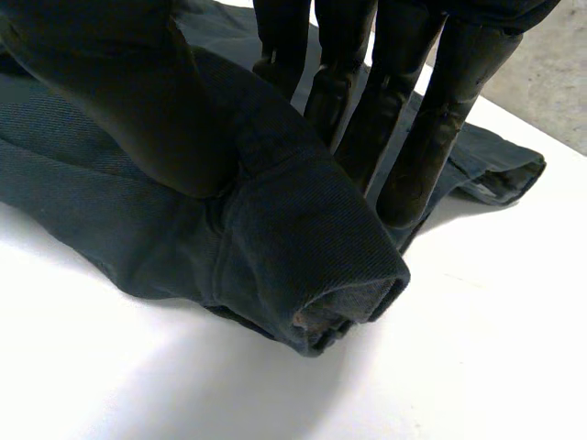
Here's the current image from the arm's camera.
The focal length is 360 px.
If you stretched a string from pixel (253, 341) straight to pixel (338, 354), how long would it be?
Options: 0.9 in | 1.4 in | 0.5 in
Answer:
1.4 in
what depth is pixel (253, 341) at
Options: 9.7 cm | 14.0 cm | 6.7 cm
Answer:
14.0 cm
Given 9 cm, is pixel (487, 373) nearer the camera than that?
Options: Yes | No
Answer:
No
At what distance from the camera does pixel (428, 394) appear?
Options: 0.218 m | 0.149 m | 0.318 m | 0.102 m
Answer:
0.149 m
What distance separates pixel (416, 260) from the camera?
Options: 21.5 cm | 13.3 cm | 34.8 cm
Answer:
21.5 cm
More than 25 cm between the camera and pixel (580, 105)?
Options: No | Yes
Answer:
Yes
